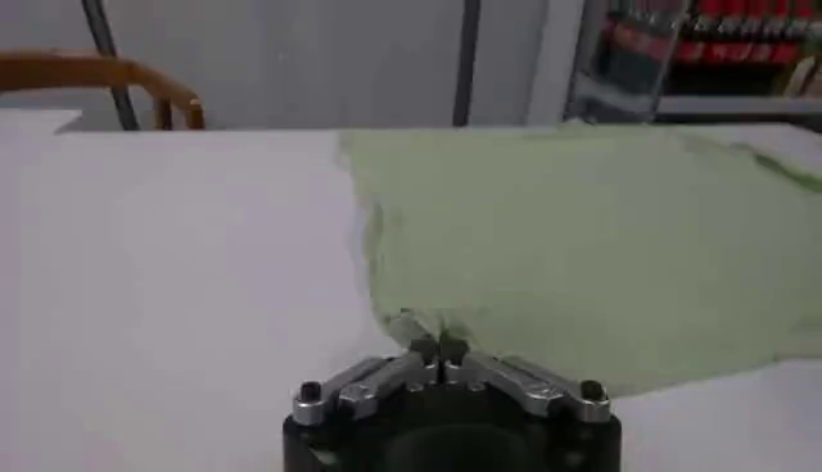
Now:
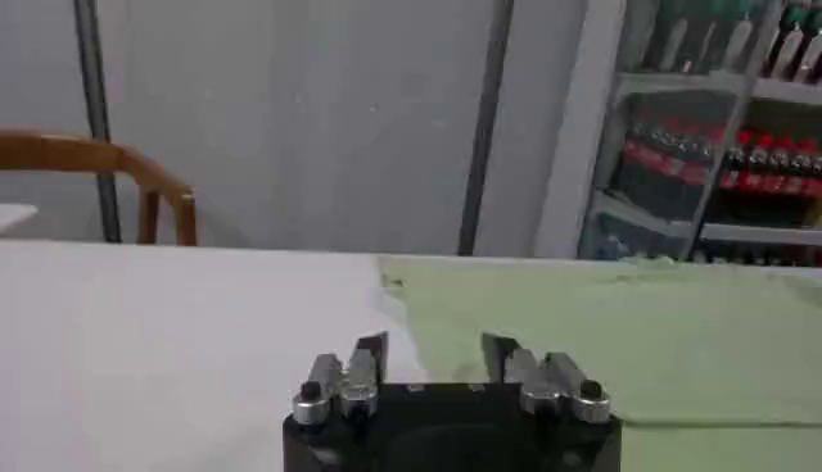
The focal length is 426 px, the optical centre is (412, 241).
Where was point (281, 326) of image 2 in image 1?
[265, 176]
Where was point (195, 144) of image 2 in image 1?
[194, 52]
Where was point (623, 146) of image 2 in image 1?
[603, 24]
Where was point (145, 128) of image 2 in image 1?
[146, 40]
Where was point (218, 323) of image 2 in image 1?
[223, 176]
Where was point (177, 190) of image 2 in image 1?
[185, 97]
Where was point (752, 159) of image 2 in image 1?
[719, 29]
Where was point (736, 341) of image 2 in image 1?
[597, 176]
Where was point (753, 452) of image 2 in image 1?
[554, 229]
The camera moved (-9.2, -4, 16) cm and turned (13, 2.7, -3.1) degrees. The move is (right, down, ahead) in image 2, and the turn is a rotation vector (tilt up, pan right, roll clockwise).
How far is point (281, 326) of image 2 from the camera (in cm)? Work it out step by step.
Match in image 1: (265, 176)
Lens distortion: small
With the camera's turn undone = (265, 176) rotated by (-13, -2.7, 3.1) degrees = (245, 264)
Disparity in y = 264 - 326 = -62 px
Pixels from centre = 264 - 241 = 23 px
Depth = (focal length * move down - pixels from centre * move ahead) / disparity = (426 * (-4) - 23 * 16) / (-62) = (-1704 - 368) / (-62) = -2072 / (-62) = 33.4 cm
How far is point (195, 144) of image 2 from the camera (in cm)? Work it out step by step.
Match in image 1: (194, 52)
Lens distortion: small
With the camera's turn undone = (194, 52) rotated by (-13, -2.7, 3.1) degrees = (193, 145)
Disparity in x = 193 - 195 = -2 px, too small to triangulate
Depth: about 136.6 cm
